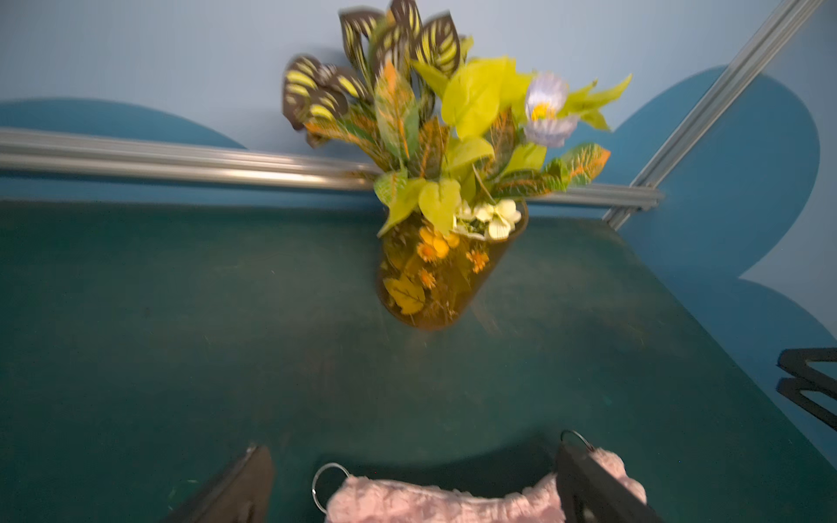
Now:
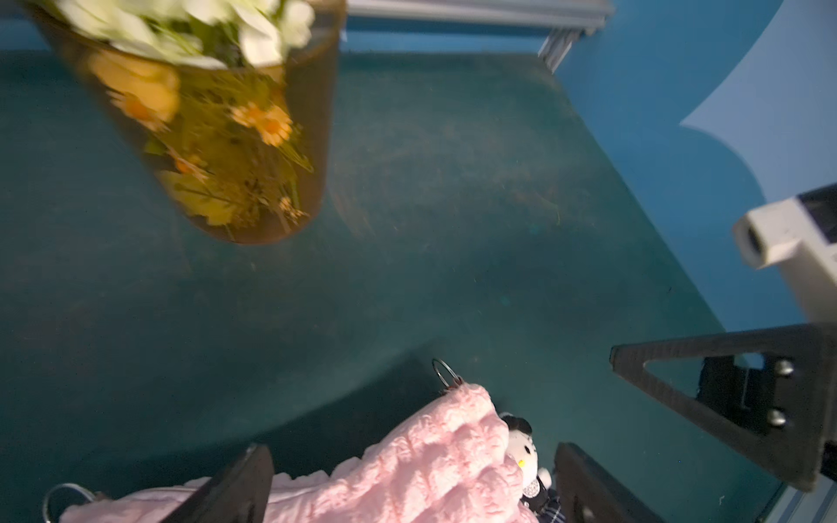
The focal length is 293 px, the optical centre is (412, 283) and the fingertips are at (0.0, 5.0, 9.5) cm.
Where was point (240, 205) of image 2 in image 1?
[422, 303]
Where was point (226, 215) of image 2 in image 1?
[413, 308]
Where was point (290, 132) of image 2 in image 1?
[483, 266]
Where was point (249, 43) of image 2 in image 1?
[492, 228]
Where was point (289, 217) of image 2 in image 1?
[448, 314]
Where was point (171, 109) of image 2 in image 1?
[445, 252]
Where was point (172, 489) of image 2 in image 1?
[401, 482]
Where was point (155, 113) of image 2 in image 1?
[437, 253]
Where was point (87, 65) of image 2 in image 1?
[419, 232]
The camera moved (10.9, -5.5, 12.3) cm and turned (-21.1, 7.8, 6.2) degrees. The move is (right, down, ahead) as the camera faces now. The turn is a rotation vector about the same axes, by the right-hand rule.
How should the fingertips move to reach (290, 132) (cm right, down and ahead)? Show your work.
Match in image 1: (483, 266)
Lens distortion: small
Corrected for the turn = (483, 266) rotated by (21.1, -7.8, -6.2) degrees = (438, 146)
Parallax in x = 438 - 290 = 148 px
Pixels from centre = 438 - 412 = 26 px
Depth = (focal length * move right - pixels from centre * move ahead) / parallax = (293 * 10.9 - 26 * 12.3) / 148 = (3193.7 - 319.8) / 148 = 2873.9 / 148 = 19.4 cm
Right of the camera ≈ -8.1 cm
Down from the camera ≈ -9.4 cm
From the fingertips = (right, down, depth) - fingertips = (-8.1, -9.4, 19.4) - (0.0, 5.0, 9.5) = (-8.1, -14.4, 9.9) cm
If I closed now, would that point be between the fingertips? no
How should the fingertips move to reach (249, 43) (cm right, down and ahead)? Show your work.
Match in image 1: (492, 228)
Lens distortion: small
Corrected for the turn = (492, 228) rotated by (21.1, -7.8, -6.2) degrees = (446, 98)
Parallax in x = 446 - 249 = 197 px
Pixels from centre = 446 - 412 = 34 px
Depth = (focal length * move right - pixels from centre * move ahead) / parallax = (293 * 10.9 - 34 * 12.3) / 197 = (3193.7 - 418.2) / 197 = 2775.5 / 197 = 14.1 cm
Right of the camera ≈ -7.9 cm
Down from the camera ≈ -10.9 cm
From the fingertips = (right, down, depth) - fingertips = (-7.9, -10.9, 14.1) - (0.0, 5.0, 9.5) = (-7.9, -15.9, 4.6) cm
If I closed now, would that point be between the fingertips? no
